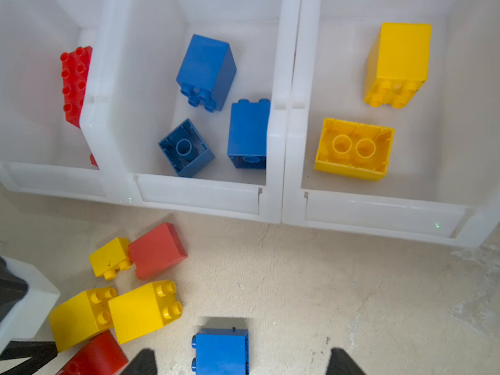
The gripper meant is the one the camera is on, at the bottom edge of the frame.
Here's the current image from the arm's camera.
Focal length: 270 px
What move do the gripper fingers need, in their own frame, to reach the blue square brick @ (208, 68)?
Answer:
Left 0.9 inches; up 3.6 inches; forward 6.8 inches.
